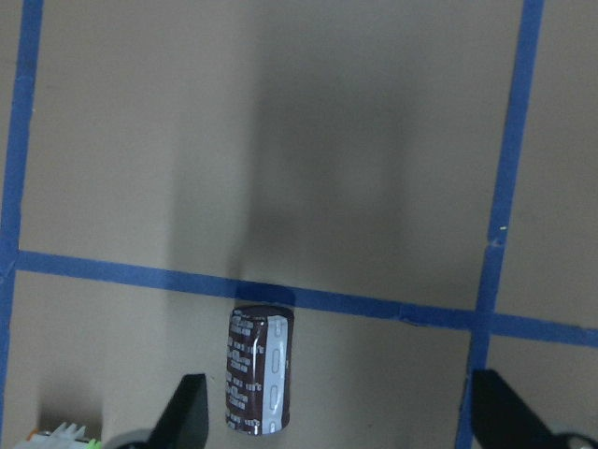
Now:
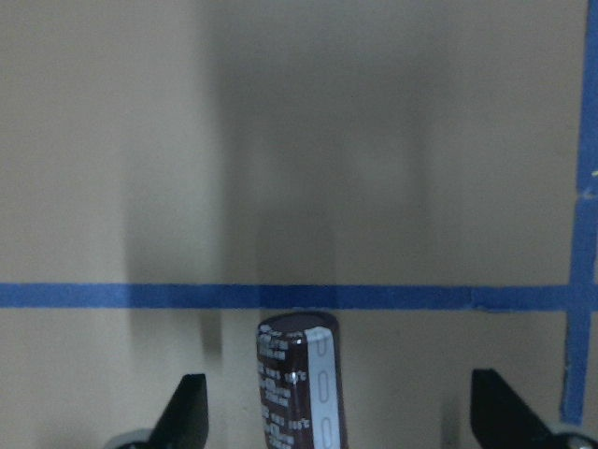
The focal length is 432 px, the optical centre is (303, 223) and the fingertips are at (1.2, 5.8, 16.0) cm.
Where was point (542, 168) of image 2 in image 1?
[466, 217]
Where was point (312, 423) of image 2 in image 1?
[263, 388]
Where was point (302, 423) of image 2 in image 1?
[256, 386]
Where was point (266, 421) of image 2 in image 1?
[228, 384]
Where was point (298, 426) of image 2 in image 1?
[252, 388]
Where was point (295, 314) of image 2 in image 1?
[263, 306]
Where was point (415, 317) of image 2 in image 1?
[354, 320]
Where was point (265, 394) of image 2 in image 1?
[231, 362]
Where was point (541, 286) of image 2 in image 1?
[454, 309]
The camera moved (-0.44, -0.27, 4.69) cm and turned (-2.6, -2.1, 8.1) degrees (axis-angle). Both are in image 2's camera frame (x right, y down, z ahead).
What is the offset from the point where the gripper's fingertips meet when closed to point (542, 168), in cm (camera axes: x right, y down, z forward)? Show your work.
Match in image 1: (466, 217)
Lens distortion: small
With the camera's turn undone = (466, 217) rotated by (2.6, 2.1, -8.1) degrees = (481, 173)
Disparity in x = 481 - 542 = -61 px
Pixels from centre = 481 - 303 = 178 px
Depth = (focal length * move right - pixels from centre * move ahead) / disparity = (432 * (-0.44) - 178 * 4.69) / (-61) = (-190.08 - 834.82) / (-61) = -1024.9 / (-61) = 16.8 cm
Right of the camera = (x - centre x) * depth / focal length = (542 - 303) * 16.8 / 432 = 9.3 cm
Down from the camera = (y - centre y) * depth / focal length = (168 - 223) * 16.8 / 432 = -2.1 cm
Offset = (right, down, depth) - fingertips = (9.3, -2.1, 16.8) - (1.2, 5.8, 16.0) = (8.1, -7.9, 0.8) cm
Between the fingers? no
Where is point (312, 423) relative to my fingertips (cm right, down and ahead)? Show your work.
Match in image 1: (263, 388)
Lens distortion: small
With the camera's turn undone = (263, 388) rotated by (2.6, 2.1, -8.1) degrees = (301, 368)
Disparity in y = 368 - 423 = -55 px
Pixels from centre = 368 - 223 = 145 px
Depth = (focal length * move down - pixels from centre * move ahead) / disparity = (432 * (-0.27) - 145 * 4.69) / (-55) = (-116.64 - 680.05) / (-55) = -796.69 / (-55) = 14.5 cm
Right of the camera = (x - centre x) * depth / focal length = (312 - 303) * 14.5 / 432 = 0.3 cm
Down from the camera = (y - centre y) * depth / focal length = (423 - 223) * 14.5 / 432 = 6.7 cm
Offset = (right, down, depth) - fingertips = (0.3, 6.7, 14.5) - (1.2, 5.8, 16.0) = (-0.9, 0.9, -1.5) cm
Between the fingers? yes
